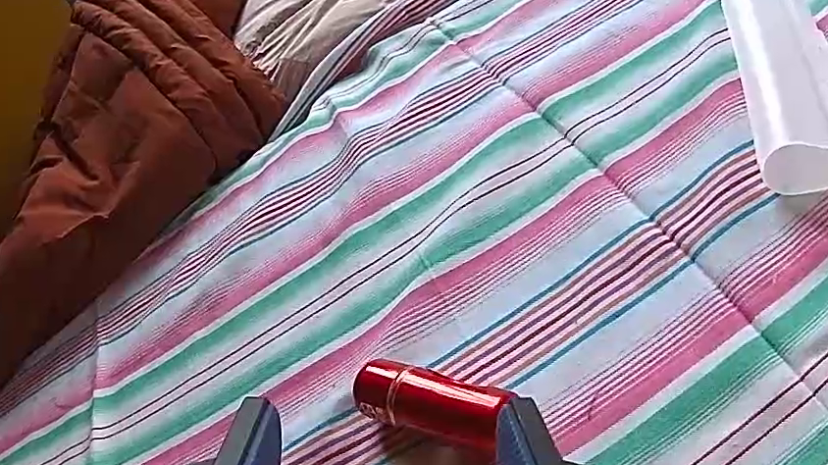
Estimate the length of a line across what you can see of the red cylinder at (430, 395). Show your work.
Physical size ≈ 2.4 cm
Endpoints: (420, 431), (437, 373)
Size in the image = √((437 - 420)² + (431 - 373)²) = 60 px
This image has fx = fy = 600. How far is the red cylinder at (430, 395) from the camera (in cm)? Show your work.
Depth = focal length · physical size / size in the image = 600 · 2.4 / 60 = 24.0 cm
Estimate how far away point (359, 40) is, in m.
0.465
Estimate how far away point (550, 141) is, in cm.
31.1
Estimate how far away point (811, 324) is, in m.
0.184
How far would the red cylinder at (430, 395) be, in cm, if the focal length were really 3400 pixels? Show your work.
Depth = focal length · physical size / size in the image = 3400 · 2.4 / 60 = 136.0 cm
